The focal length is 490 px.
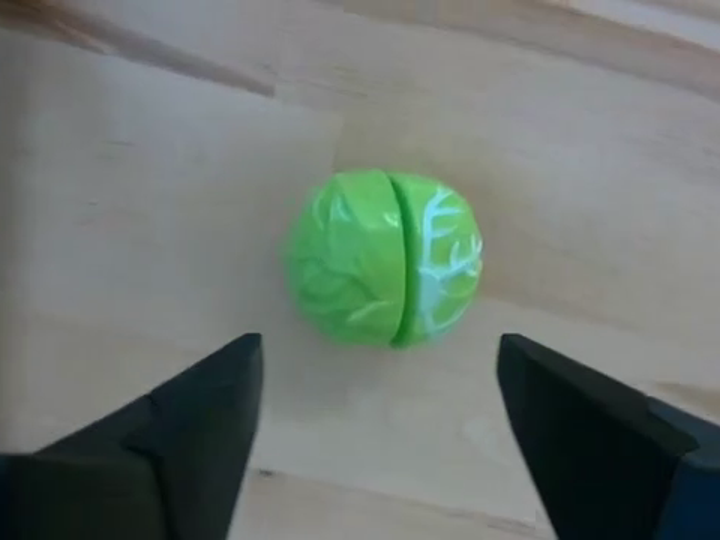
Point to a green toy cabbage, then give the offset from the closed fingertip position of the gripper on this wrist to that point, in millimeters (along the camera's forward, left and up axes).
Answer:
[386, 258], offset (12, 1, 23)

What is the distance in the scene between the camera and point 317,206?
0.425ft

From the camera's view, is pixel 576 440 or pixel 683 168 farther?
pixel 683 168

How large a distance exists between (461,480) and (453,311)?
0.10 meters

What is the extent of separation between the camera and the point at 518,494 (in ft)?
0.64

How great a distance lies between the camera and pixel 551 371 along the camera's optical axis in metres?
0.09

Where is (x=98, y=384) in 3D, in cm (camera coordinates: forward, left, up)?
(17.5, 9.7, -4.2)

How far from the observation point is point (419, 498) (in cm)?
19.4

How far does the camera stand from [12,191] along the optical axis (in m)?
0.15

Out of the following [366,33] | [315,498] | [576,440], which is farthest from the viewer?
[315,498]

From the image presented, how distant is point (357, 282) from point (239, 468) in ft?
0.17

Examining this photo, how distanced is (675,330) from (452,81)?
0.12 meters

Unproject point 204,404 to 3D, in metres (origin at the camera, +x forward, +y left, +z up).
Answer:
(0.071, 0.023, -0.020)

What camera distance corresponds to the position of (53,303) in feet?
0.54

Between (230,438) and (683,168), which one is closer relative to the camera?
(230,438)

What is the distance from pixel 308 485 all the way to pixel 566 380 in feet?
0.46

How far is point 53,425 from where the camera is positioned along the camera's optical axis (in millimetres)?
180

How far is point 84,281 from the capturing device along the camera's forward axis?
16.2 cm
